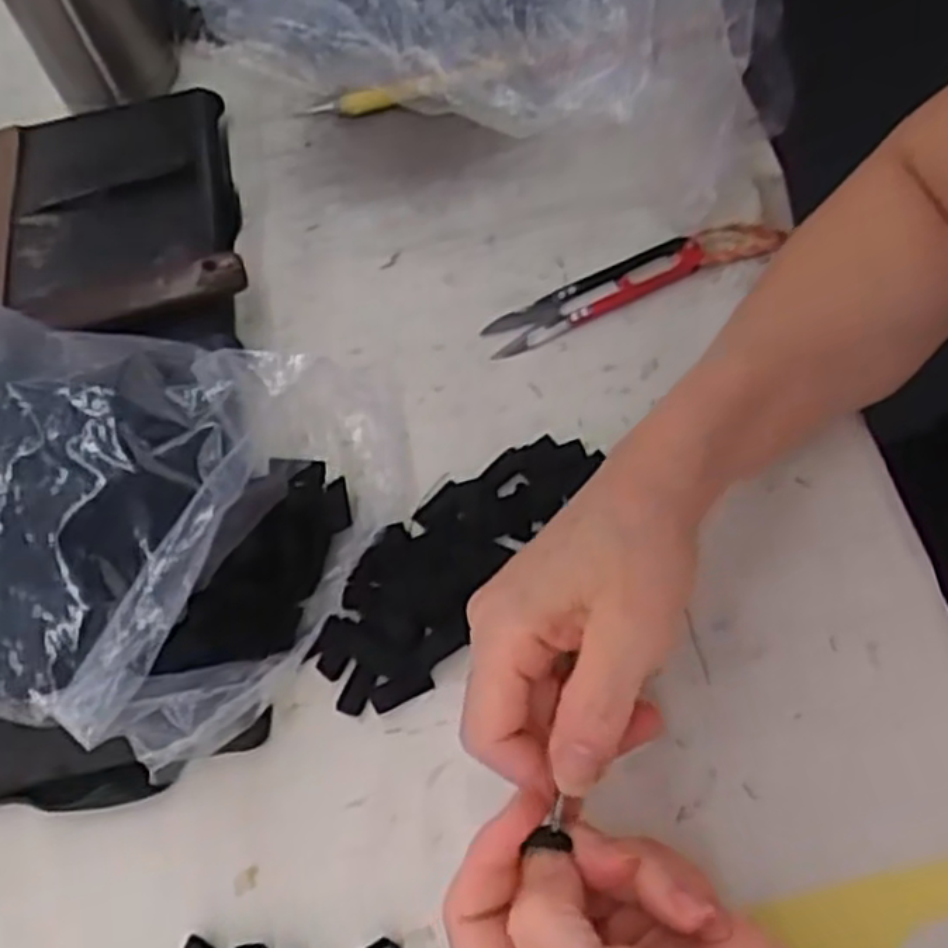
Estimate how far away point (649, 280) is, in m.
0.426
